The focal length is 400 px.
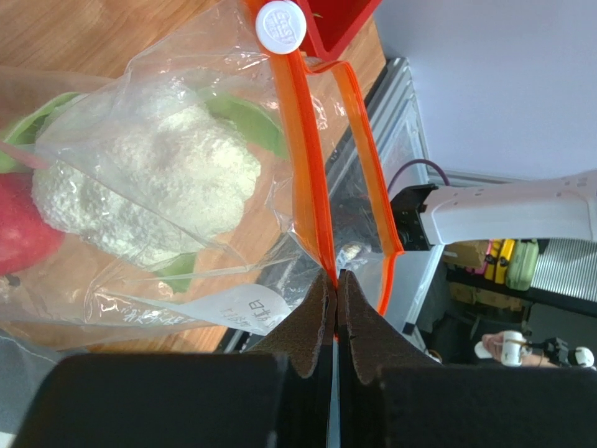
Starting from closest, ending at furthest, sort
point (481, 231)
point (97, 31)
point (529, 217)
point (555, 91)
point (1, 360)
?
point (1, 360)
point (97, 31)
point (529, 217)
point (481, 231)
point (555, 91)

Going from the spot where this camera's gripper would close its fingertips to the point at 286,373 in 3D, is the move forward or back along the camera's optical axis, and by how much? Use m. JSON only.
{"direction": "back", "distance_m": 0.114}

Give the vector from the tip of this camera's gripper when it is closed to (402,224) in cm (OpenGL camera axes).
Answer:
(11.5, 2.0, -33.9)

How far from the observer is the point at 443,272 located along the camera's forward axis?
4.156 meters

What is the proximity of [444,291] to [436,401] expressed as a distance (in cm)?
432.2

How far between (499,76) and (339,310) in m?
0.666

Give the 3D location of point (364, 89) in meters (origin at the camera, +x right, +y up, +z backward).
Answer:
(0.100, 0.200, -0.598)

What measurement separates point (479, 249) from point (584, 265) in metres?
1.092

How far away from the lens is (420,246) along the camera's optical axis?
49.3cm

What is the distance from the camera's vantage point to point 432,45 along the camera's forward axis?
639 millimetres

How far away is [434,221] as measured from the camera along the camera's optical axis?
46.4 centimetres

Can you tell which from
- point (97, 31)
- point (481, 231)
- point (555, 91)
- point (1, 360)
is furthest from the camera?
point (555, 91)

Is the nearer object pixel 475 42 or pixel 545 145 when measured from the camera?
pixel 475 42

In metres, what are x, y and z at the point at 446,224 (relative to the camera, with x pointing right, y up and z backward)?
(0.174, 0.000, -0.459)

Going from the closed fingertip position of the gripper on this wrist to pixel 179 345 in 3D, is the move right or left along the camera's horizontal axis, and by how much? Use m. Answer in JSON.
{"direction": "left", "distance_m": 0.129}

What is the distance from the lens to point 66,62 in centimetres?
28.1

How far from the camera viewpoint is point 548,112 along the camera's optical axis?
2.081 ft

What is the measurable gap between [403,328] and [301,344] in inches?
36.33

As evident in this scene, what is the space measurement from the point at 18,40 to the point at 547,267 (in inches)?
174.77

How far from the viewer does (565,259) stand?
370.8 centimetres

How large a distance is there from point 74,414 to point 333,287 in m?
0.095

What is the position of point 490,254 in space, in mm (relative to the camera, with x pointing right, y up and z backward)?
(1943, -310, -3881)

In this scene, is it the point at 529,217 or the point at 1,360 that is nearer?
the point at 1,360

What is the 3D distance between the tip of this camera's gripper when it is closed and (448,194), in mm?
365

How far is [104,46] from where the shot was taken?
11.73 inches

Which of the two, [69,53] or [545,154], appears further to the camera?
[545,154]

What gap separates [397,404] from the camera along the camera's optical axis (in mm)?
31
